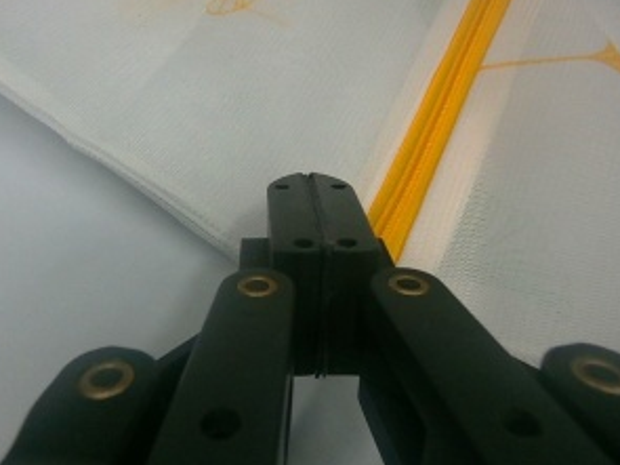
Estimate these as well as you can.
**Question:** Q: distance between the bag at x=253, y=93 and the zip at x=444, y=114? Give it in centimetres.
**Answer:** 5.4 cm

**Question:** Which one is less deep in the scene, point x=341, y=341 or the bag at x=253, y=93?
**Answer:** point x=341, y=341

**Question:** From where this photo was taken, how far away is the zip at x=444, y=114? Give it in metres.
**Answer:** 0.130 m

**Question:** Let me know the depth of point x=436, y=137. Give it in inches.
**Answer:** 4.9 in

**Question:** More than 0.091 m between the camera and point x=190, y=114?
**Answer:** yes

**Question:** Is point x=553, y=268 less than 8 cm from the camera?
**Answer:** no

